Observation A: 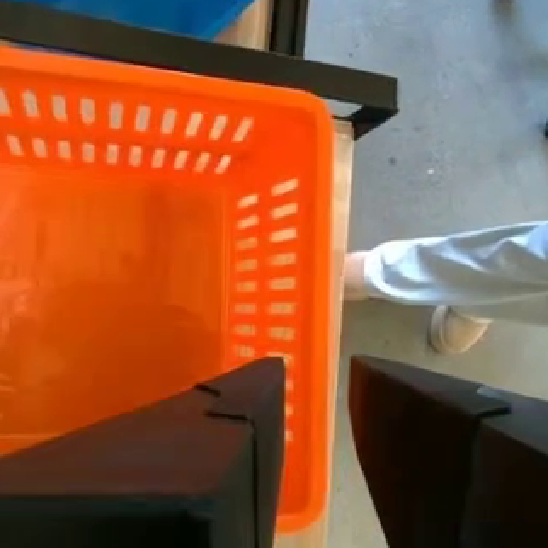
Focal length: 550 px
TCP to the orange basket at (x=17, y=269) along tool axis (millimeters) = 81
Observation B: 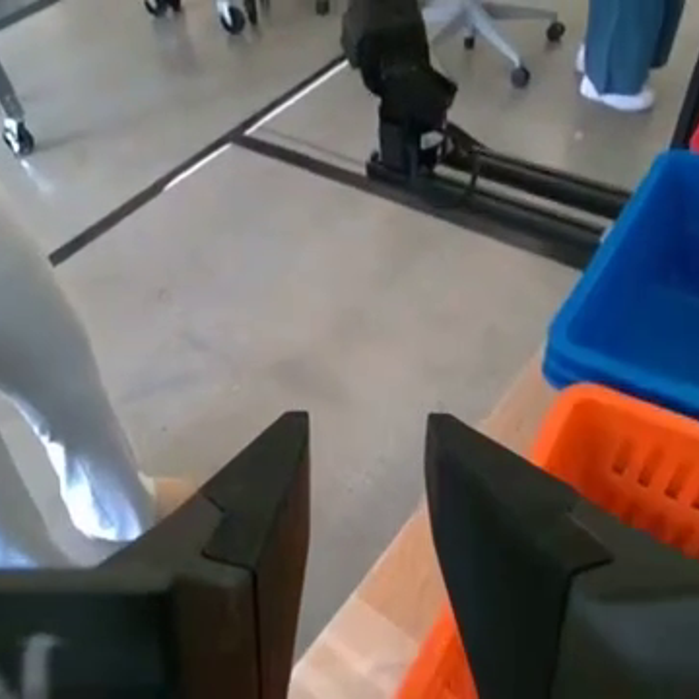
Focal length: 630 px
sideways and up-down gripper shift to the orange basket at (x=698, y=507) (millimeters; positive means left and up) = [-88, -37]
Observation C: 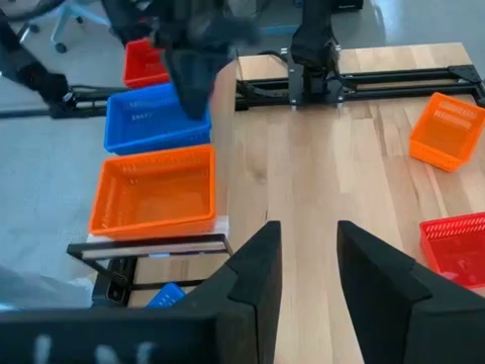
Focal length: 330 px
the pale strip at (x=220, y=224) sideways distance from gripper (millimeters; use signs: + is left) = 95
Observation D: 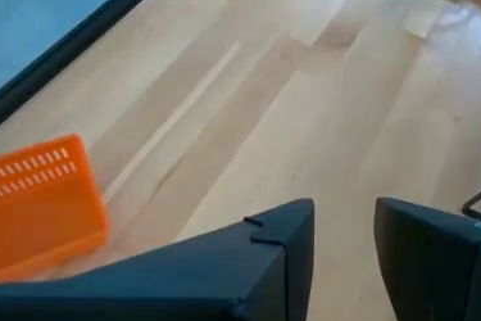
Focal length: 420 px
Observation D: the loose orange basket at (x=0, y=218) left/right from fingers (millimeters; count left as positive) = 307
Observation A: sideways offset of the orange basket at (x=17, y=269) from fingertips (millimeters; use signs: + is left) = 92
